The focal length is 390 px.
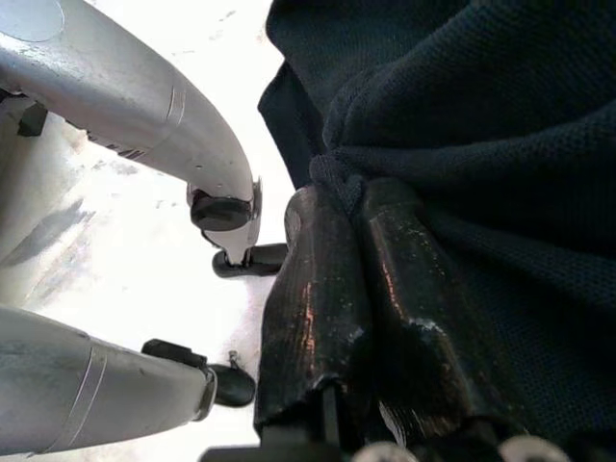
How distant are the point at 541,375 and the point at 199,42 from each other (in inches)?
43.40

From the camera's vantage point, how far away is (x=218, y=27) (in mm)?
1014

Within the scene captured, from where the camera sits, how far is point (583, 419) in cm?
6.9

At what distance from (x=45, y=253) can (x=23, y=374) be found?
732mm

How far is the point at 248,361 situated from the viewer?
71.4 cm

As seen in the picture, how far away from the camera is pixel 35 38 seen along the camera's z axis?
0.767 ft

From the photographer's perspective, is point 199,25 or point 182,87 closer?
point 182,87

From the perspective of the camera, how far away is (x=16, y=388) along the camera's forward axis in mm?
235

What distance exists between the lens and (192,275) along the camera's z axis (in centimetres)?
78.8

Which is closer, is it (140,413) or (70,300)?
(140,413)

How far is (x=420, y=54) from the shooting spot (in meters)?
0.073

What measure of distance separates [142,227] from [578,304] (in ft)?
2.889

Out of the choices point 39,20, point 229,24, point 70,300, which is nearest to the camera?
point 39,20

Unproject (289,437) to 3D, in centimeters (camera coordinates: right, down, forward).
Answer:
(-0.4, 3.4, 6.2)

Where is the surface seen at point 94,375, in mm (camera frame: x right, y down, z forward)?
(-162, 111, 285)

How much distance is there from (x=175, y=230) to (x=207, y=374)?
0.433 meters

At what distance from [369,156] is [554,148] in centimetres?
4.1

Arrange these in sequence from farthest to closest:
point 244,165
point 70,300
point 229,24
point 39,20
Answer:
point 229,24, point 70,300, point 244,165, point 39,20

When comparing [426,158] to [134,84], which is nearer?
[426,158]

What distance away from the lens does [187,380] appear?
413mm

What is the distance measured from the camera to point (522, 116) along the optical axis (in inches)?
2.67

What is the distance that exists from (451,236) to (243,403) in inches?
26.62

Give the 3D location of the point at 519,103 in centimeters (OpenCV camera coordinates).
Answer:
(3.6, -2.1, 6.6)
